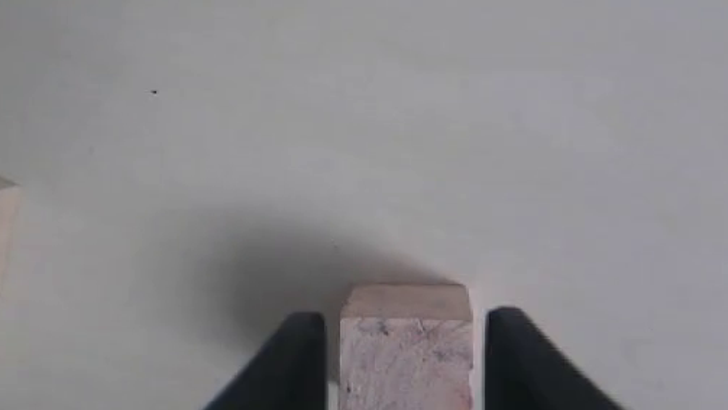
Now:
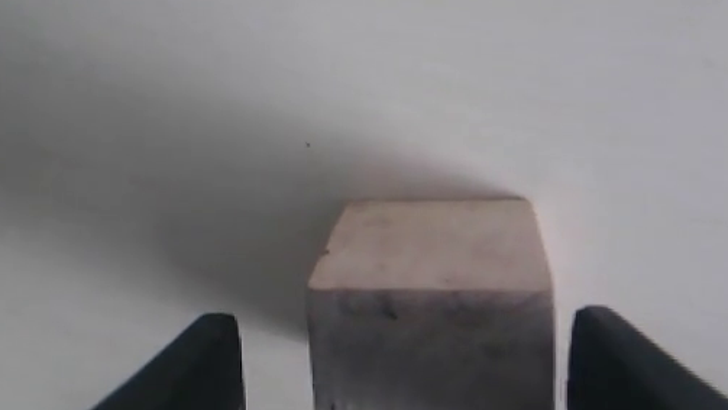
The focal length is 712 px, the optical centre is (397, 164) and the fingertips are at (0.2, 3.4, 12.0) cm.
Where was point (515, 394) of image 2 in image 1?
[451, 382]
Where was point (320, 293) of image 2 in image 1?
[347, 319]
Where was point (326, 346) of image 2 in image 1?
[348, 352]
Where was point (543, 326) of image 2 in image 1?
[467, 341]
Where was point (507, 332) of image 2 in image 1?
[447, 344]
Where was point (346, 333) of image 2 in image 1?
[360, 344]
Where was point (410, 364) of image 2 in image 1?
[394, 362]
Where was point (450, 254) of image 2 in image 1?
[418, 306]
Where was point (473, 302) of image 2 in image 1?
[430, 326]
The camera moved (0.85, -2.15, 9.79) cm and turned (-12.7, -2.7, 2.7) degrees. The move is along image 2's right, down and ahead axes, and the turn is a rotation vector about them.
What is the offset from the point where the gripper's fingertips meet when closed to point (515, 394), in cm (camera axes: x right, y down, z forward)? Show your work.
In image 1: (451, 382)
Lens distortion: small
Corrected for the turn = (451, 382) rotated by (12.7, 2.7, -2.7) degrees = (488, 215)
Parallax in y = 215 - 394 = -179 px
Pixels from centre = 215 - 164 = 51 px
Depth = (focal length * move down - pixels from centre * move ahead) / parallax = (712 * (-2.15) - 51 * 9.79) / (-179) = (-1530.8 - 499.29) / (-179) = -2030.09 / (-179) = 11.3 cm
Right of the camera = (x - centre x) * depth / focal length = (515 - 397) * 11.3 / 712 = 1.9 cm
Down from the camera = (y - centre y) * depth / focal length = (394 - 164) * 11.3 / 712 = 3.7 cm
Offset = (right, down, depth) - fingertips = (1.9, 3.7, 11.3) - (0.2, 3.4, 12.0) = (1.7, 0.3, -0.7) cm
Is that point where the fingertips would close? yes
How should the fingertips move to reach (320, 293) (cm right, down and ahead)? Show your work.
In image 1: (347, 319)
Lens distortion: small
Corrected for the turn = (347, 319) rotated by (12.7, 2.7, -2.7) degrees = (385, 160)
Parallax in y = 160 - 293 = -133 px
Pixels from centre = 160 - 164 = -4 px
Depth = (focal length * move down - pixels from centre * move ahead) / parallax = (712 * (-2.15) - (-4) * 9.79) / (-133) = (-1530.8 - (-39.16)) / (-133) = -1491.64 / (-133) = 11.2 cm
Right of the camera = (x - centre x) * depth / focal length = (320 - 397) * 11.2 / 712 = -1.2 cm
Down from the camera = (y - centre y) * depth / focal length = (293 - 164) * 11.2 / 712 = 2.0 cm
Offset = (right, down, depth) - fingertips = (-1.2, 2.0, 11.2) - (0.2, 3.4, 12.0) = (-1.4, -1.4, -0.8) cm
Is that point where the fingertips would close? maybe
